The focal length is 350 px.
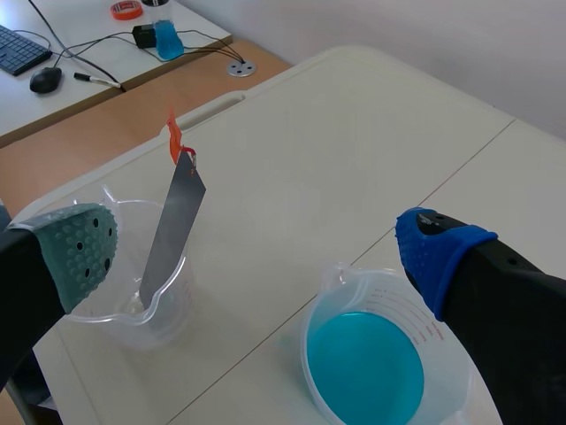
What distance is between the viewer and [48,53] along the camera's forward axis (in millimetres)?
903

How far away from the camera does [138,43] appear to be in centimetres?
91.4

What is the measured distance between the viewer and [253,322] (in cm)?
28.0

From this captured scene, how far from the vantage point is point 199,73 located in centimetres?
87.0

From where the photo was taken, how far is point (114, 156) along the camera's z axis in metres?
0.706

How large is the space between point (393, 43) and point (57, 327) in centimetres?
66.5

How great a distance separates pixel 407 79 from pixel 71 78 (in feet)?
2.668

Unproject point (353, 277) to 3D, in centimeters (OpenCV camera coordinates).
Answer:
(4.2, 4.3, 22.3)

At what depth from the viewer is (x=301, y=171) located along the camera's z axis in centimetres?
37.6

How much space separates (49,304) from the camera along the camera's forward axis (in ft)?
0.275

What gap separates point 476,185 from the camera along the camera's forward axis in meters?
0.357

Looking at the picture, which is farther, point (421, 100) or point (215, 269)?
point (421, 100)

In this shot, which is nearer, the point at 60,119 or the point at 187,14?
the point at 60,119

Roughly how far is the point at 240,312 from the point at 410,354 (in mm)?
134

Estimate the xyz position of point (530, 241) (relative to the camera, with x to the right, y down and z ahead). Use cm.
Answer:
(22.4, 2.9, 31.7)

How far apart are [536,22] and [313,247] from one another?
1.468 feet

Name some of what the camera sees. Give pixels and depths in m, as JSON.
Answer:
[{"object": "mouse", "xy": [42, 80], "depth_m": 0.815}, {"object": "keyboard", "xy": [15, 44], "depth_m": 0.924}]

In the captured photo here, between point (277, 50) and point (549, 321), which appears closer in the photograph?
point (549, 321)
